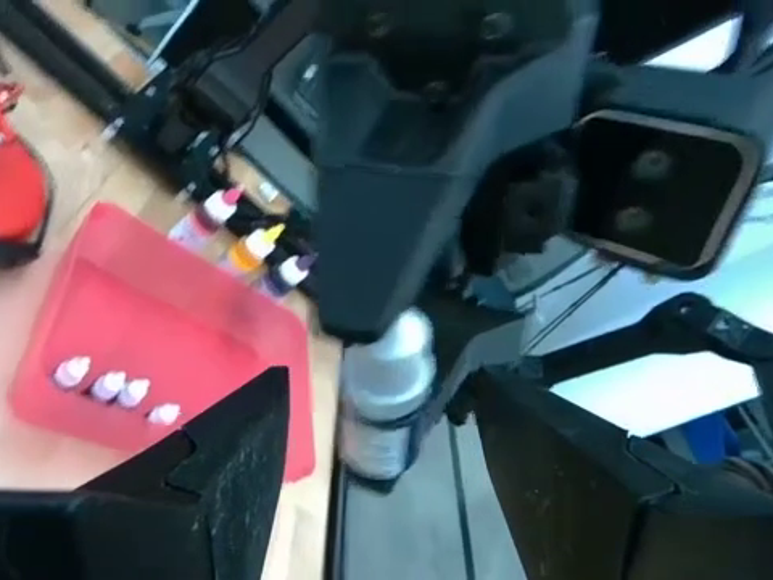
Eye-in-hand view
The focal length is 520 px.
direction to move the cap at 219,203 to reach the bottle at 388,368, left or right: right
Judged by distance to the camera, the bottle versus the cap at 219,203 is closer.
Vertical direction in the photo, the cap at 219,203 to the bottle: down.
